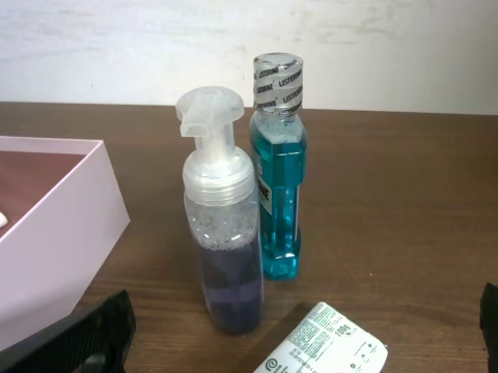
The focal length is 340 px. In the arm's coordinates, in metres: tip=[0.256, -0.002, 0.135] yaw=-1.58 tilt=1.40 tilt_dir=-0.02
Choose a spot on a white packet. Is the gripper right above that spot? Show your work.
White packet: pixel (328, 346)
Going straight down, the gripper lands: below the picture
Gap right in the picture: about 0.024 m
Gap up in the picture: about 0.056 m
Picture right, in the arm's axes = (cos(yaw), sin(yaw)) = (cos(-1.58), sin(-1.58)) = (-0.009, -1.000)
Picture up, in the arm's axes = (-sin(yaw), cos(yaw)) = (1.000, -0.009)
Move = gap right * picture right + gap up * picture up = 0.024 * (-0.009, -1.000) + 0.056 * (1.000, -0.009) = (0.056, -0.025) m
Target = tip + move = (0.256, -0.002) + (0.056, -0.025) = (0.312, -0.027) m
Length of the move = sqrt(0.056^2 + (-0.025)^2) = 0.061 m
Lined up (within 0.02 m)? 0.061 >= 0.02, so no
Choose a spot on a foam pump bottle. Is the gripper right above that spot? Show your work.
Foam pump bottle: pixel (219, 180)
Going straight down, the gripper lands: below the picture
Gap right in the picture: about -0.040 m
Gap up in the picture: about 0.093 m
Picture right, in the arm's axes = (cos(yaw), sin(yaw)) = (cos(-1.58), sin(-1.58)) = (-0.009, -1.000)
Picture up, in the arm's axes = (-sin(yaw), cos(yaw)) = (1.000, -0.009)
Move = gap right * picture right + gap up * picture up = -0.040 * (-0.009, -1.000) + 0.093 * (1.000, -0.009) = (0.093, 0.039) m
Target = tip + move = (0.256, -0.002) + (0.093, 0.039) = (0.349, 0.037) m
Length of the move = sqrt(0.093^2 + 0.039^2) = 0.101 m
Lined up (within 0.02 m)? 0.101 >= 0.02, so no
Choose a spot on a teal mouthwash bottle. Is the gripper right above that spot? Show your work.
Teal mouthwash bottle: pixel (277, 127)
Going straight down, the gripper lands: below the picture
Gap right in the picture: about -0.010 m
Gap up in the picture: about 0.139 m
Picture right, in the arm's axes = (cos(yaw), sin(yaw)) = (cos(-1.58), sin(-1.58)) = (-0.009, -1.000)
Picture up, in the arm's axes = (-sin(yaw), cos(yaw)) = (1.000, -0.009)
Move = gap right * picture right + gap up * picture up = -0.010 * (-0.009, -1.000) + 0.139 * (1.000, -0.009) = (0.139, 0.009) m
Target = tip + move = (0.256, -0.002) + (0.139, 0.009) = (0.395, 0.007) m
Length of the move = sqrt(0.139^2 + 0.009^2) = 0.139 m
Lined up (within 0.02 m)? 0.139 >= 0.02, so no
